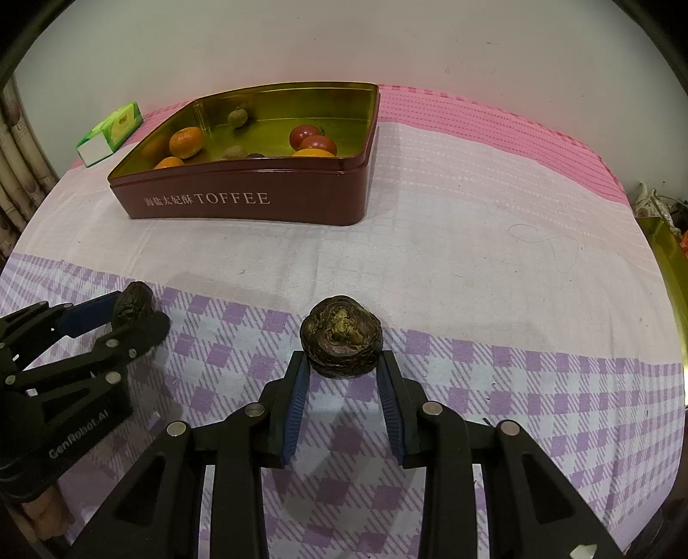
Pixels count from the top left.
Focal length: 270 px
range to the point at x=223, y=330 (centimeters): 13.8
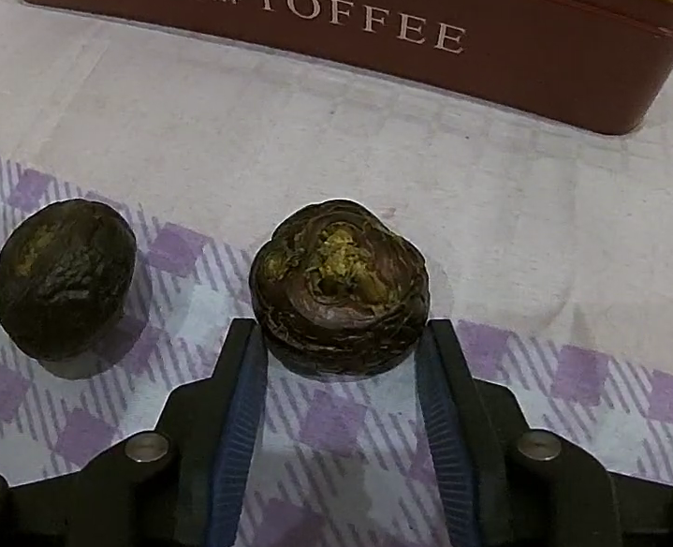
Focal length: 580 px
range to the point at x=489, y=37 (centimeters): 13.8
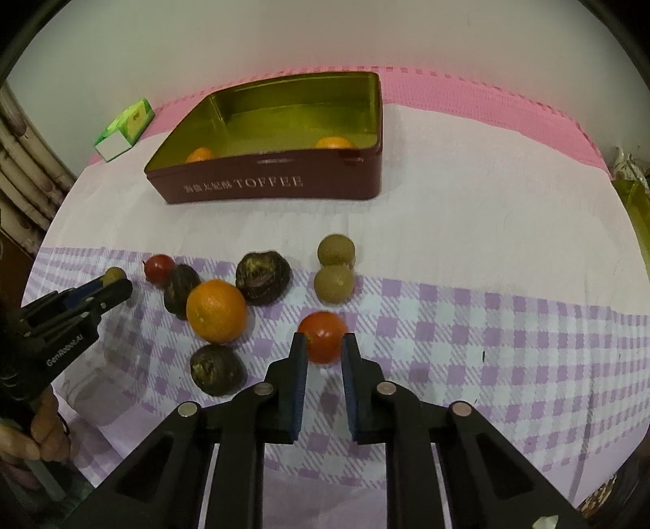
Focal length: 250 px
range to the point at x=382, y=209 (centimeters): 19.3
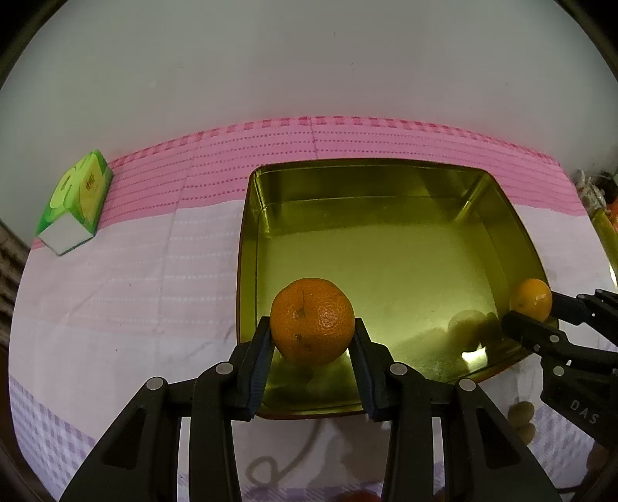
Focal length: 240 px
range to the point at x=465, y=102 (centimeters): 25.4
